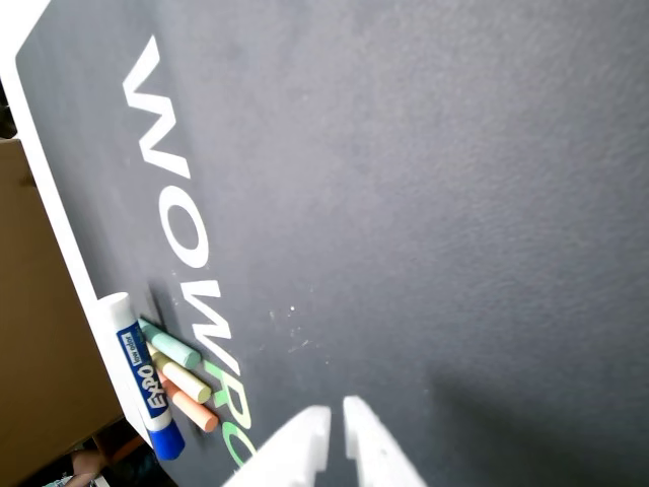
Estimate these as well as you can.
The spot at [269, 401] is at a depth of 16.1cm.
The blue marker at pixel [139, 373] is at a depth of 21.4cm.
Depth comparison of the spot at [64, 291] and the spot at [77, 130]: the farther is the spot at [64, 291].
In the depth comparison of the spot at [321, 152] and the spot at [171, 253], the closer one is the spot at [321, 152].
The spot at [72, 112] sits 20.5cm from the camera.
